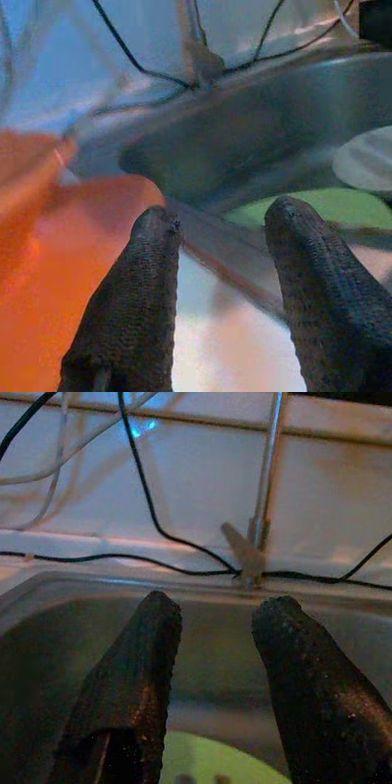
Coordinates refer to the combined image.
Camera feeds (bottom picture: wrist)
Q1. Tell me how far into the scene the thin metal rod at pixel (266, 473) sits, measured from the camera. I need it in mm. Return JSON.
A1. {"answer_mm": 385}

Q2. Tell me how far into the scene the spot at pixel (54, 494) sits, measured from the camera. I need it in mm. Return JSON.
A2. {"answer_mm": 432}

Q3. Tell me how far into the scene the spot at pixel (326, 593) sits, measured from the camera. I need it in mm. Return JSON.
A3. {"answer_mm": 429}

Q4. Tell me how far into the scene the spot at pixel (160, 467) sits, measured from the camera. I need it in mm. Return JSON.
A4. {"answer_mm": 427}

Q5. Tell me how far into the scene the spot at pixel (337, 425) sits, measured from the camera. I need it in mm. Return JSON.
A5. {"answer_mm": 401}

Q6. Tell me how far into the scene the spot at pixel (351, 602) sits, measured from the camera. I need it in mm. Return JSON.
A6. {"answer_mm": 417}

